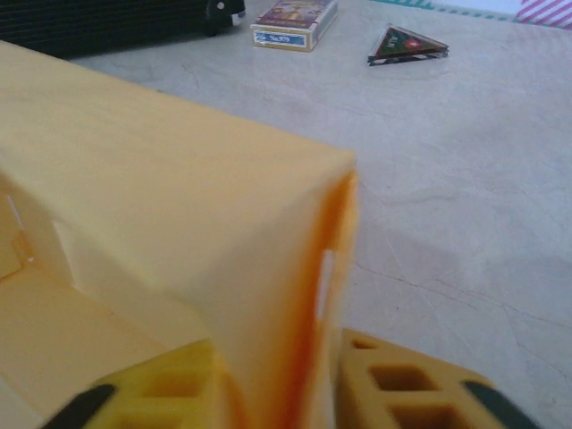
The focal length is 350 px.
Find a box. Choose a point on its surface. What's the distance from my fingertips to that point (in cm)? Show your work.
Where the fingertips would meet: at (287, 348), depth: about 9.3 cm
Box: at (295, 24), depth: about 31.9 cm
Ahead = object depth - fingertip depth = 31.9 - 9.3 = 22.6 cm
Right of the fingertips: about 1.1 cm
Down from the fingertips: about -21.0 cm
Distance = sqrt(ahead^2 + right^2 + down^2) = sqrt(22.6^2 + 1.1^2 + (-21.0)^2) = 30.9 cm
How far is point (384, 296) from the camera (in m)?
0.16
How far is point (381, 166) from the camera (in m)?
0.22
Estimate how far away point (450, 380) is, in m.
0.06
